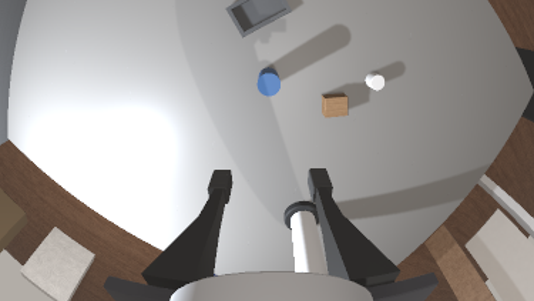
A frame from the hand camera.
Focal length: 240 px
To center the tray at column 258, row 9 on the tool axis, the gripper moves 1 inch to the left and 5 inches up.
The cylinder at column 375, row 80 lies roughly 15 inches from the fingertips.
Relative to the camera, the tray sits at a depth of 16 inches.
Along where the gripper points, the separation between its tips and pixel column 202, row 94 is 13 inches.
